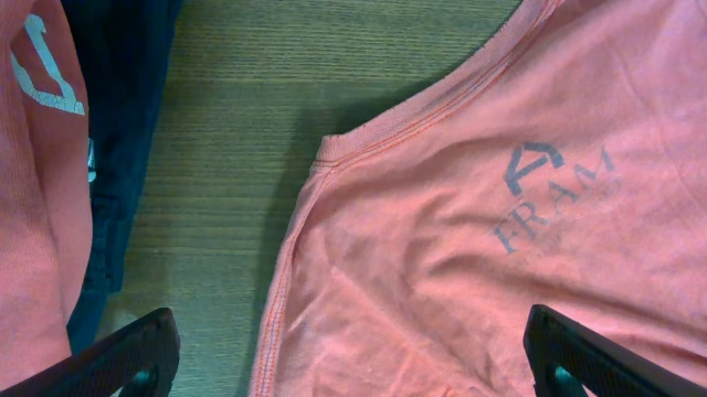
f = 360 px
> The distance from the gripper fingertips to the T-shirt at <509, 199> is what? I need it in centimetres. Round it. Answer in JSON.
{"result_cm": 17}
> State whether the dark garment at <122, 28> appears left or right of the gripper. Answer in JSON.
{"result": "left"}
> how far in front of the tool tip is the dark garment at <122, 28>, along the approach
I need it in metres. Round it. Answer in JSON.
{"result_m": 0.12}
